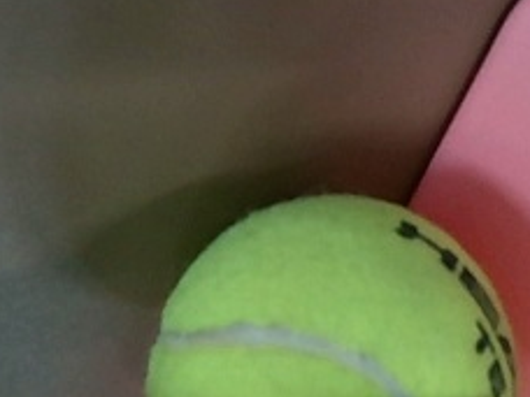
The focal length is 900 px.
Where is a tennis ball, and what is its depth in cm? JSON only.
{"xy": [331, 365], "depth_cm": 13.3}
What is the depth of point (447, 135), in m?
0.187
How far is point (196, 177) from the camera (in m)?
0.149
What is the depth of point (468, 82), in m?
0.182
